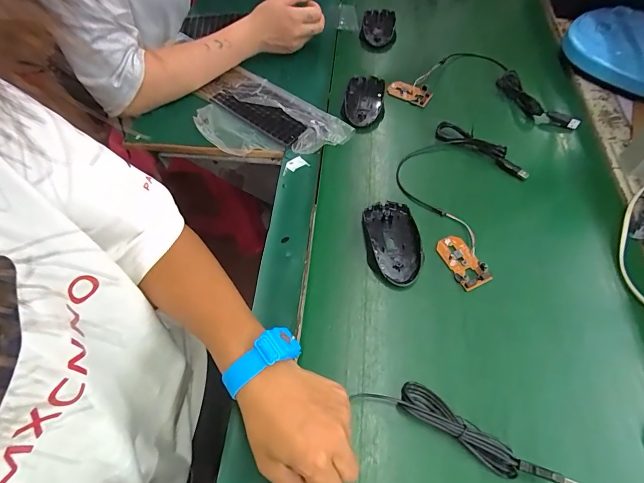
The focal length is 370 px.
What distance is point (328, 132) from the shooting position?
0.522 metres

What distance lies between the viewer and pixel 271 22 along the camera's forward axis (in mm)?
600

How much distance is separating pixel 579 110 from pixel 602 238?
0.261 m

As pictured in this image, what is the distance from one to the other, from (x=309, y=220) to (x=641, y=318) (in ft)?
1.273

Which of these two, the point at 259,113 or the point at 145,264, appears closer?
the point at 145,264

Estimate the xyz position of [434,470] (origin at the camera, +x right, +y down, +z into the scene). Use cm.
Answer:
(10.4, 21.4, 34.1)

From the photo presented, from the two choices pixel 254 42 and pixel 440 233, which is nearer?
pixel 440 233

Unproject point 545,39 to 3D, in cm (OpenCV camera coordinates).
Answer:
(43.9, -39.6, 71.9)

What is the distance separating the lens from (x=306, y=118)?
0.536m

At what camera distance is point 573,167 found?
52.0 centimetres

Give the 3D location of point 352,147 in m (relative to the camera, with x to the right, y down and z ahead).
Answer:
(0.045, -0.138, 0.538)

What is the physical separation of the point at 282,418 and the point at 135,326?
176mm

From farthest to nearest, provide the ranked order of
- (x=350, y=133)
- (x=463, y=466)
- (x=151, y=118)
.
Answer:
(x=151, y=118)
(x=350, y=133)
(x=463, y=466)

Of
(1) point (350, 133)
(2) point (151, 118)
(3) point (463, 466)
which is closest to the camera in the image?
(3) point (463, 466)

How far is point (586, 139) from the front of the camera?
54.4 cm

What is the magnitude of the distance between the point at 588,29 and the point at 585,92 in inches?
5.31

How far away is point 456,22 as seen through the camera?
0.780 meters

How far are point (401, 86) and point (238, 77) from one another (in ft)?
0.877

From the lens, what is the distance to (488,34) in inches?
31.93

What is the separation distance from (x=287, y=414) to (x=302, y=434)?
0.018 metres

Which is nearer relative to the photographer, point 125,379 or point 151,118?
point 125,379

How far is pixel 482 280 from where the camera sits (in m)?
0.421

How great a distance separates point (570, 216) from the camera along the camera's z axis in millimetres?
474
